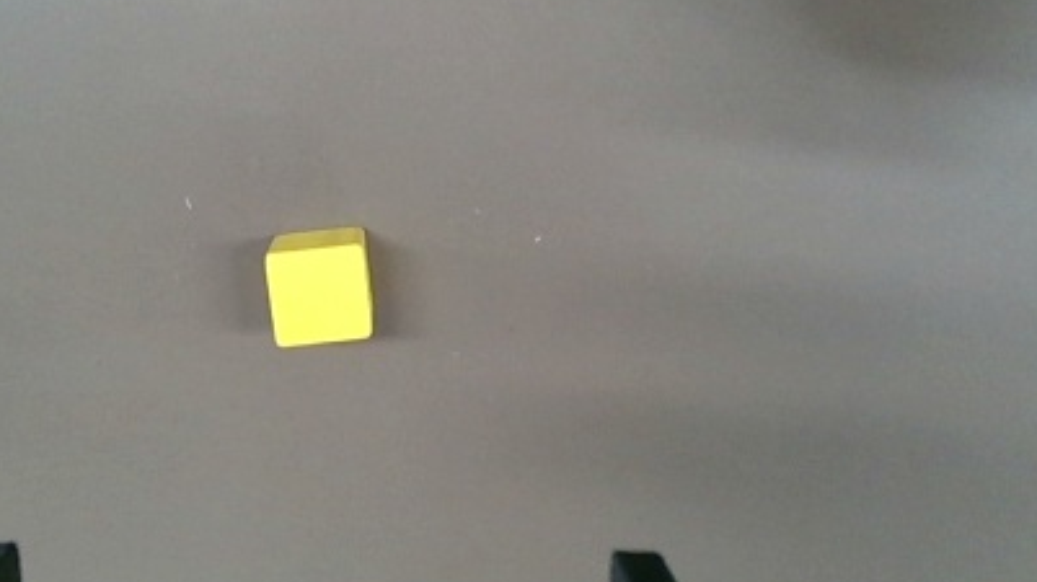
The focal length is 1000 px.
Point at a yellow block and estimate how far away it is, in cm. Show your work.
Pixel: (314, 270)
Edge pixels: (313, 231), (324, 341)
Size in pixels = sqrt((324 - 313)^2 + (341 - 231)^2) = 111 px
Actual size: about 5.7 cm
Depth = focal length * actual size / size in pixels = 1000 * 5.7 / 111 = 51.4 cm
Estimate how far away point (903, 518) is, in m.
0.577
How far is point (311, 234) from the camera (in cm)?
54.5
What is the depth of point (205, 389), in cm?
57.1
